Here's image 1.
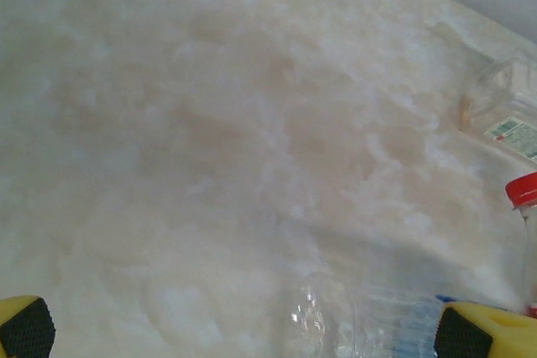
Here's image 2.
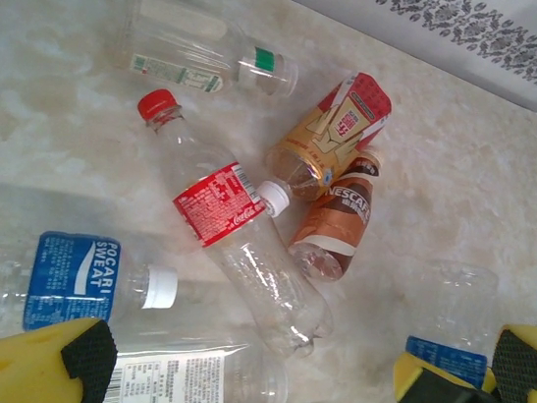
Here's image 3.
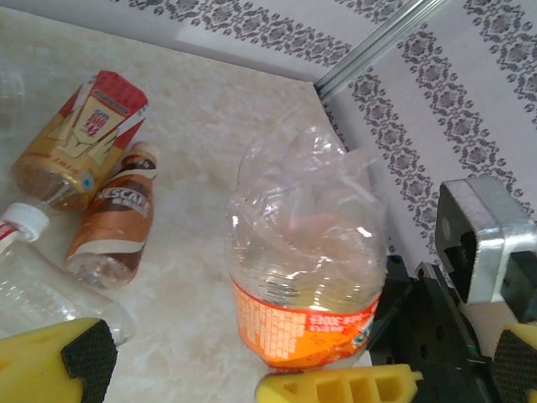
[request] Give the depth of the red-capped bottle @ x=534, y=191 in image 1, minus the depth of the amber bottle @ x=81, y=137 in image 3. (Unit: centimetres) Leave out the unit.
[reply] -8.1
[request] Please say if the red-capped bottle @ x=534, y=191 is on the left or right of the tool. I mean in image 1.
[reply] right
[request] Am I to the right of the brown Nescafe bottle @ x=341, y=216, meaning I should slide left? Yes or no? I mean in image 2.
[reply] No
